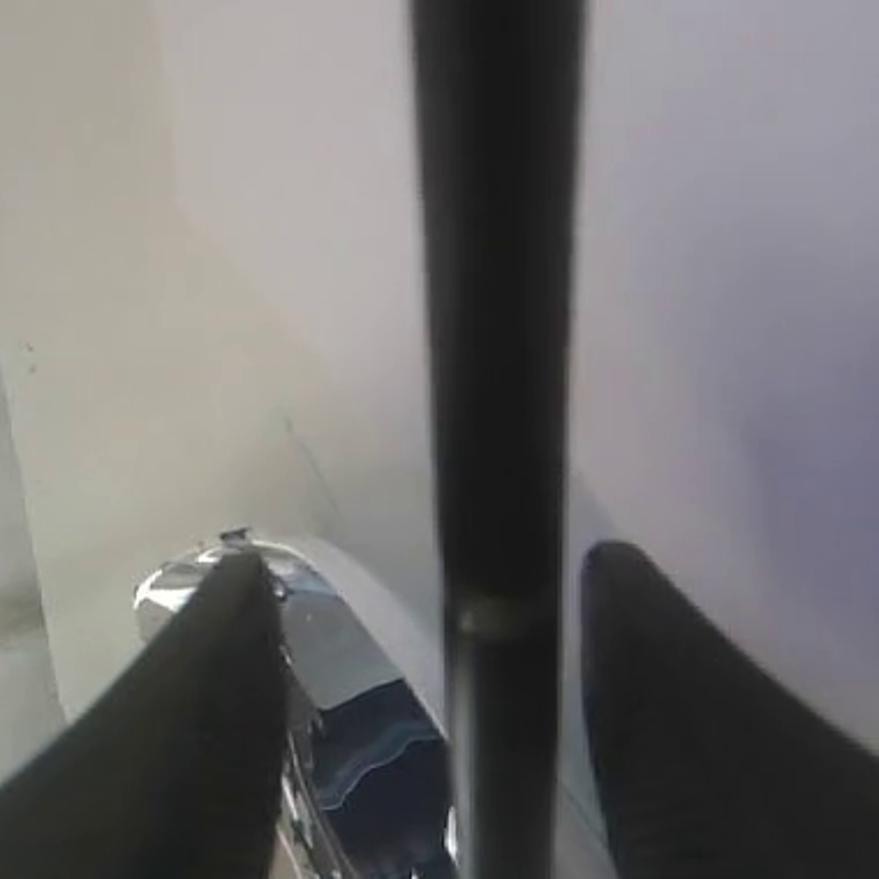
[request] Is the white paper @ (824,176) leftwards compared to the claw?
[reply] no
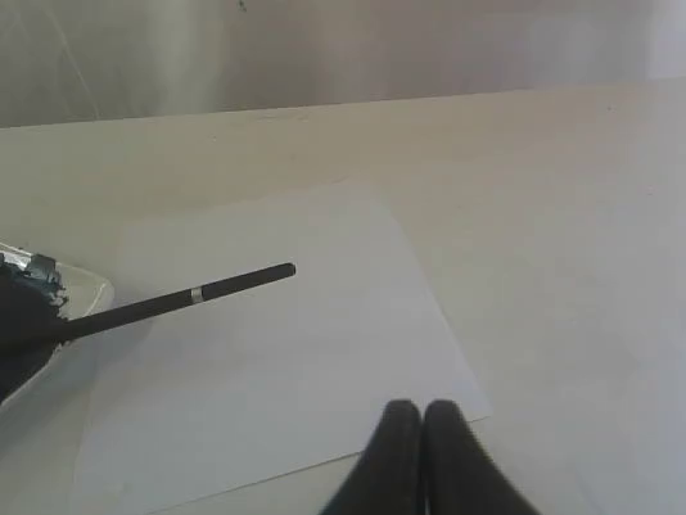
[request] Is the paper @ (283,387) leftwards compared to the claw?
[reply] yes
